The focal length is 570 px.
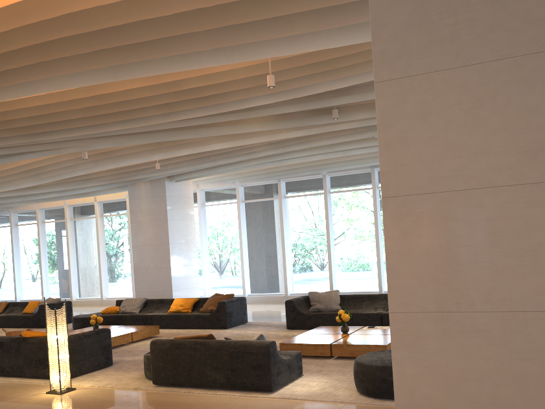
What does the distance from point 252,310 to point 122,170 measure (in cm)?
477

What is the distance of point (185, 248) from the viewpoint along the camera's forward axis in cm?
1565

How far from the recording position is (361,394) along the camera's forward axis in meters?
5.95

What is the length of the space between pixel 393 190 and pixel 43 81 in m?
4.86

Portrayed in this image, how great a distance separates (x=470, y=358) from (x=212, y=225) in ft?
49.2

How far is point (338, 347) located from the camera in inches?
308

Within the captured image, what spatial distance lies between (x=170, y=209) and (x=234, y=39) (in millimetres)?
10076

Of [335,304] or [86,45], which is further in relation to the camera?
[335,304]

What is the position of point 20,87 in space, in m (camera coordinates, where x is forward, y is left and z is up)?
(6.64, 2.83, 1.30)

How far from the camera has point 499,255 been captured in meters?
2.84

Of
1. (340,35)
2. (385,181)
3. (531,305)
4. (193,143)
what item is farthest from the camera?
(193,143)

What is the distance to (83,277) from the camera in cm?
1992

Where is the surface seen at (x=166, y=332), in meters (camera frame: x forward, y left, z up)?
(11.61, 2.17, -2.62)

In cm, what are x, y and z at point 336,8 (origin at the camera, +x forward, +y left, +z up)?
(532, -58, 176)

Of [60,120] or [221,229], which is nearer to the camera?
[60,120]

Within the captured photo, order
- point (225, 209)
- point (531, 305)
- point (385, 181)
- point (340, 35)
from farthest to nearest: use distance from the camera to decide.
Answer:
1. point (225, 209)
2. point (340, 35)
3. point (385, 181)
4. point (531, 305)

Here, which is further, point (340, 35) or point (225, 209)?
point (225, 209)

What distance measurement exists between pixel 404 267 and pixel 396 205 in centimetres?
33

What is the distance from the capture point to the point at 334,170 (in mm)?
15656

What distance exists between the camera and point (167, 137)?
31.8 ft

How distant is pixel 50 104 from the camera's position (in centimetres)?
841

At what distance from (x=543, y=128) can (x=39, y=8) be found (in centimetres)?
455

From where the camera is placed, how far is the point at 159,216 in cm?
1522
